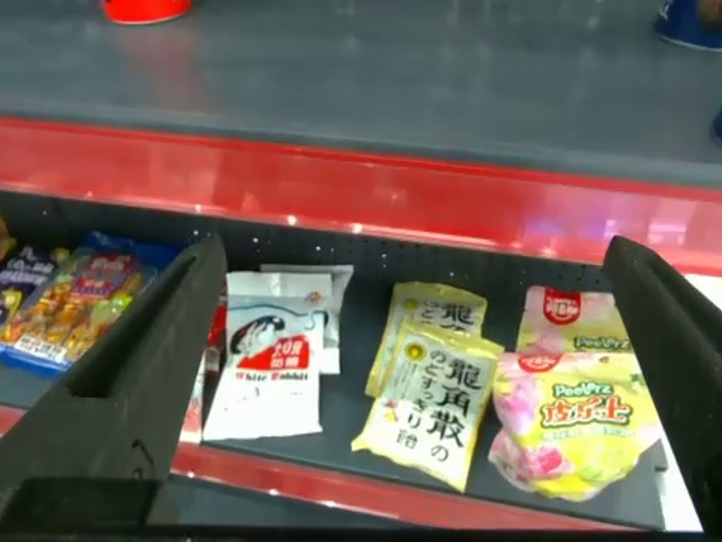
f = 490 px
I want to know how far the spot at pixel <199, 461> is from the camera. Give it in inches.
Roughly 23.1 in
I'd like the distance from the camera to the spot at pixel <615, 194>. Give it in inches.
Roughly 8.8 in
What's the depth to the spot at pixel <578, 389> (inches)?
Roughly 17.4 in
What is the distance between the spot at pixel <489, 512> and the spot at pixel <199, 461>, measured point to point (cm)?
Roughly 33.6 cm
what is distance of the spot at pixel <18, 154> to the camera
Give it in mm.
Roughly 282 mm
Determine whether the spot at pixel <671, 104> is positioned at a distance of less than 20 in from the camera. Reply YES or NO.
YES
